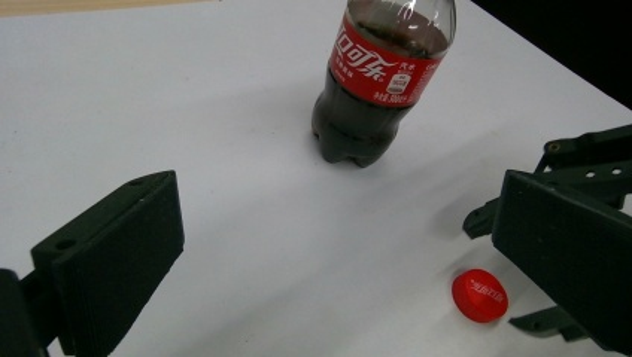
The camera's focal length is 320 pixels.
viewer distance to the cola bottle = 6.9 inches
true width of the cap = 1.2 inches
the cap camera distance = 7.5 inches
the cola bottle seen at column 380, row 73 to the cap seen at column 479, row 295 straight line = 5.5 inches
